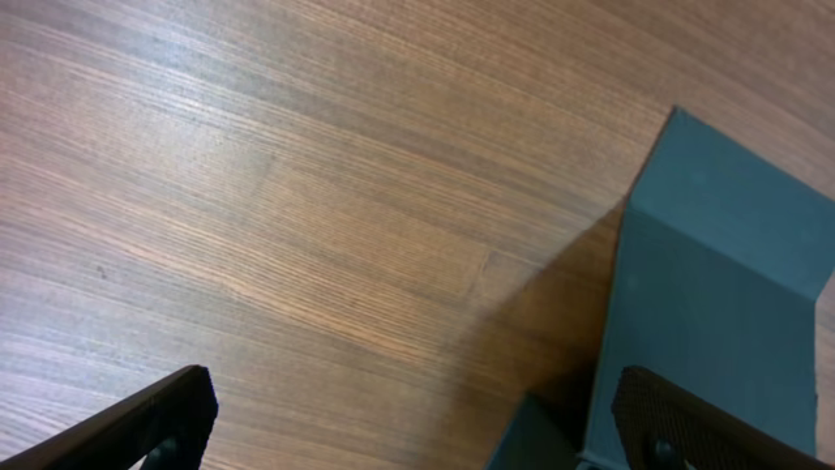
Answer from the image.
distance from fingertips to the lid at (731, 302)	336 mm.
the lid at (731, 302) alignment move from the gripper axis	Right 243 mm, down 117 mm.
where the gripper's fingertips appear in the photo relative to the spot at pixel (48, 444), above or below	Above.
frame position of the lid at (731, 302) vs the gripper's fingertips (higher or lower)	Higher.
